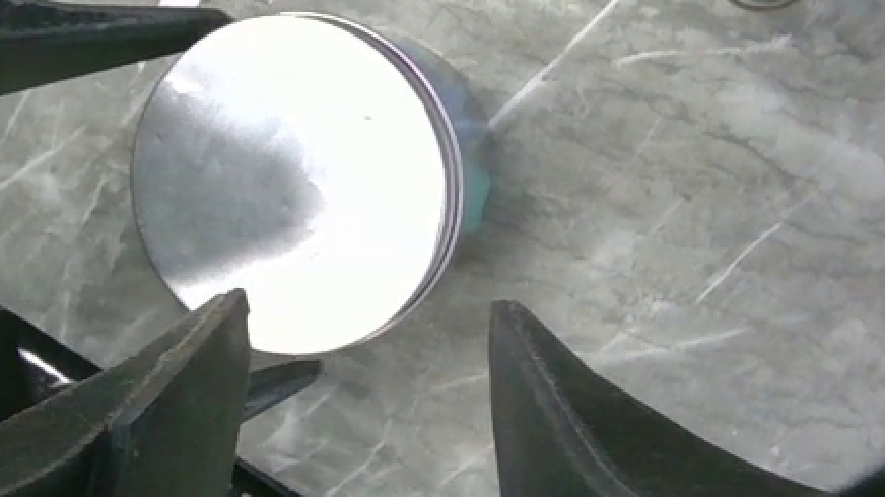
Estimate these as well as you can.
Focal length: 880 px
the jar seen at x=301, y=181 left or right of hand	left
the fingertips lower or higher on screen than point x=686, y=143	lower
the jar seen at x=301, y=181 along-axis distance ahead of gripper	6 cm
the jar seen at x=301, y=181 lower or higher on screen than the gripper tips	higher
